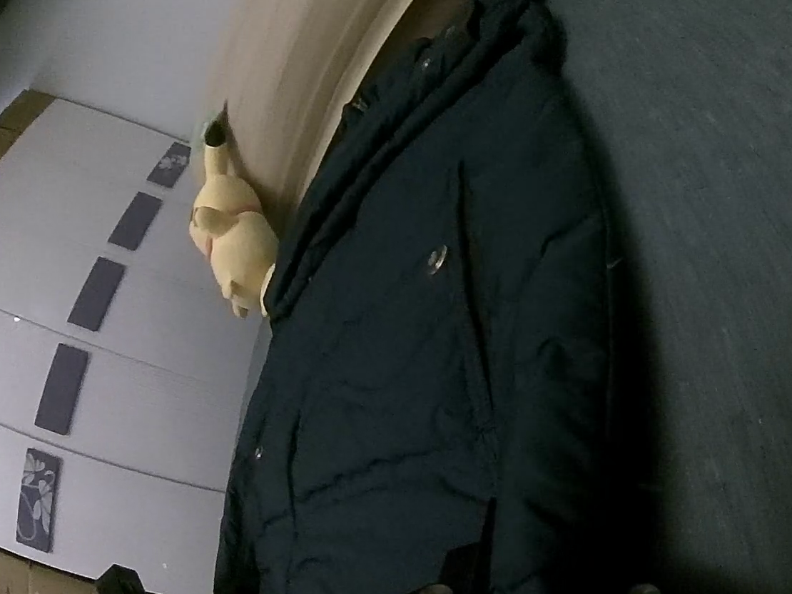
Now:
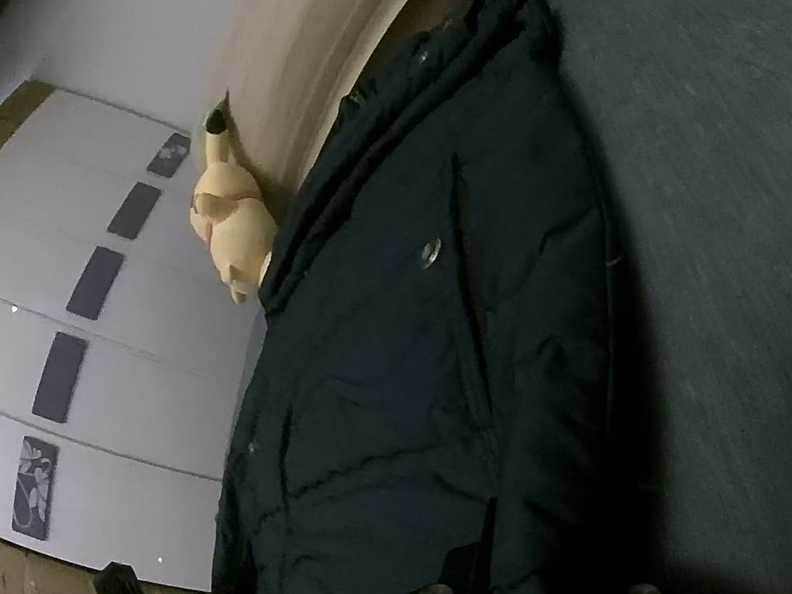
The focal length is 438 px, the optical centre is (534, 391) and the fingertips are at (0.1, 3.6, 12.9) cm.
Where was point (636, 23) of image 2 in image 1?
[647, 37]
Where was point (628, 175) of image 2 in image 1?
[631, 179]
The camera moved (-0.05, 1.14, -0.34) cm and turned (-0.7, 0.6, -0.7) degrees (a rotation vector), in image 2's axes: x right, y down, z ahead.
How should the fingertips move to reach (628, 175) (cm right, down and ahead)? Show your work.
Same point in image 1: (631, 179)
Lens distortion: too large to triangulate
Depth ≈ 12.8 cm
Right of the camera ≈ 3.1 cm
Down from the camera ≈ -7.1 cm
From the fingertips = (right, down, depth) - fingertips = (3.1, -7.1, 12.8) - (0.1, 3.6, 12.9) = (3.0, -10.7, -0.1) cm
Is that point where the fingertips would close? no
